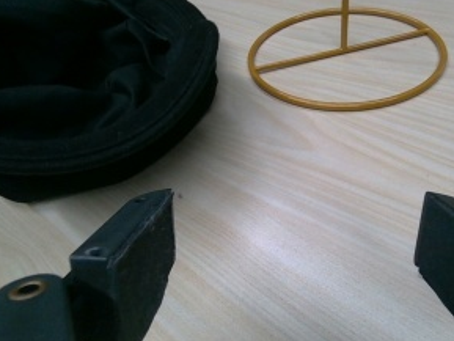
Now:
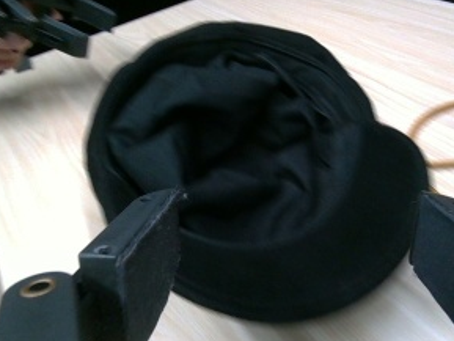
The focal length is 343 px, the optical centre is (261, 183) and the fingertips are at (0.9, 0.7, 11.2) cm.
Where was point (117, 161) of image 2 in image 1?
out of view
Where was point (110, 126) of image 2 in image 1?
out of view
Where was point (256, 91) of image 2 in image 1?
[70, 11]
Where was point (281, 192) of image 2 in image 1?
[111, 103]
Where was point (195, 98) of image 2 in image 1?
out of view
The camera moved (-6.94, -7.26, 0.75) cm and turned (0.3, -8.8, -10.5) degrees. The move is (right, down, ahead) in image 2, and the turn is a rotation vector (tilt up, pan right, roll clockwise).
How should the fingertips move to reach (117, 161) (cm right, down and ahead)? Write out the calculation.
Same point in image 1: out of view, so can't triangulate
Estimated depth ≈ 20.7 cm
Right of the camera = (x - centre x) * depth / focal length = (117 - 261) * 20.7 / 343 = -8.7 cm
Down from the camera = (y - centre y) * depth / focal length = (161 - 183) * 20.7 / 343 = -1.3 cm
From the fingertips = (right, down, depth) - fingertips = (-8.7, -1.3, 20.7) - (0.9, 0.7, 11.2) = (-9.6, -2.0, 9.5) cm
Is that point where the fingertips would close? no
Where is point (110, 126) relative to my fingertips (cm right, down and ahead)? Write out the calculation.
Same point in image 1: out of view, so can't triangulate
Estimated depth ≈ 21.9 cm
Right of the camera = (x - centre x) * depth / focal length = (110 - 261) * 21.9 / 343 = -9.6 cm
Down from the camera = (y - centre y) * depth / focal length = (126 - 183) * 21.9 / 343 = -3.6 cm
From the fingertips = (right, down, depth) - fingertips = (-9.6, -3.6, 21.9) - (0.9, 0.7, 11.2) = (-10.5, -4.3, 10.7) cm
Is that point where the fingertips would close? no
